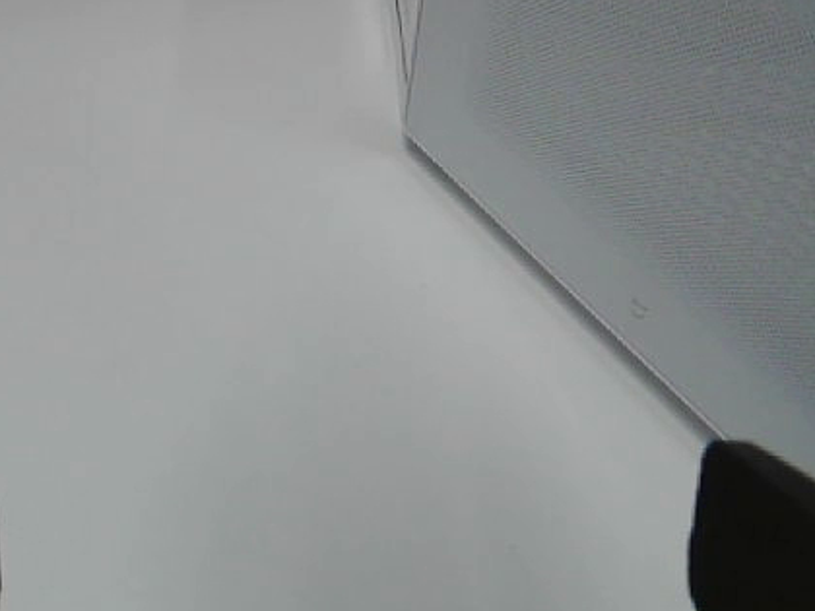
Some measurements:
Q: Is the white microwave @ <687, 53> positioned to the left or right of the gripper in this frame?
A: Right.
Q: Quick check: fingertips to the white microwave @ <687, 53>, along the approach axis, how far? Roughly is fine.
A: 257 mm.
Q: Operator here: in the gripper camera, should I jog up or down to aim at the white microwave @ <687, 53>?
A: Up.
